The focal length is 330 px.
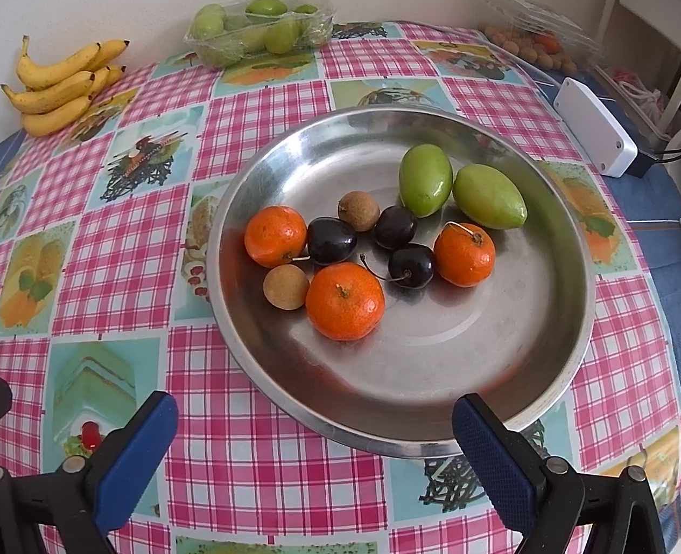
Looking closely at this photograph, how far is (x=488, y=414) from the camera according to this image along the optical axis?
0.086 metres

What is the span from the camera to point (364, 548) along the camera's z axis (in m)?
0.128

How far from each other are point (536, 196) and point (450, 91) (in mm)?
164

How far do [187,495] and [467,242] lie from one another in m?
0.211

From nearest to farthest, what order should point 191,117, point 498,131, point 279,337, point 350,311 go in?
point 350,311
point 279,337
point 498,131
point 191,117

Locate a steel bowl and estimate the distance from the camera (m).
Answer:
(494, 380), 0.167 m

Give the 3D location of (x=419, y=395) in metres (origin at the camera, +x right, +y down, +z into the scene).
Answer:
(0.044, 0.063, 0.167)

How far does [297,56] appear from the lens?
0.340 m

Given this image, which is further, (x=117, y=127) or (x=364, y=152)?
(x=117, y=127)

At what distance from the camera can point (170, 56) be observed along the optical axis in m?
0.390

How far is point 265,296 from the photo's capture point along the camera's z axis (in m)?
0.182

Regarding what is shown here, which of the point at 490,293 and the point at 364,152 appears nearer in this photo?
the point at 490,293

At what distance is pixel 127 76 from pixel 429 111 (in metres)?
0.484

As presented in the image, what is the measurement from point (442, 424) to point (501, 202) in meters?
0.136

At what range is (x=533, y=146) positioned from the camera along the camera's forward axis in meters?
0.257

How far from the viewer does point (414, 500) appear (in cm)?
14.0

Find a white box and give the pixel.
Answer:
(595, 132)

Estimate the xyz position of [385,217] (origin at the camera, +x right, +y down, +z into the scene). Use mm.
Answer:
(27, -36, 196)

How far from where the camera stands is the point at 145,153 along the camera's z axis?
0.272 metres
